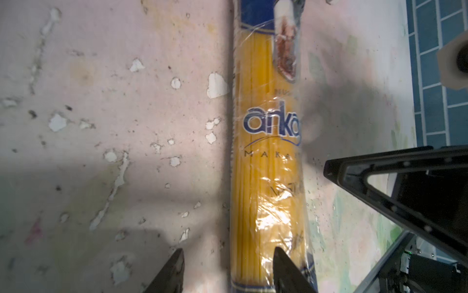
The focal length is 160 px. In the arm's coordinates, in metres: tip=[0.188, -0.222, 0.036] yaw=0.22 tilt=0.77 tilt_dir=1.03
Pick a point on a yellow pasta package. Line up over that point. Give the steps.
Yellow pasta package: at (268, 213)
Going straight down, the gripper lands at: (209, 235)
Error right in the image ≈ 0.026 m
Error up in the image ≈ 0.018 m
Image right, in the arm's axes = (cos(yaw), sin(yaw)) = (cos(0.22), sin(0.22)) = (0.976, 0.218)
Image up, in the arm's axes = (-sin(yaw), cos(yaw)) = (-0.218, 0.976)
Move = error right × image right + error up × image up = 0.026 × (0.976, 0.218) + 0.018 × (-0.218, 0.976) = (0.021, 0.023) m
Goal = tip + move = (0.188, -0.222) + (0.021, 0.023) = (0.209, -0.199) m
Distance to move = √(0.021² + 0.023²) = 0.031 m
Lined up to begin with (within 0.02 m)? 0.031 ≥ 0.02, so no
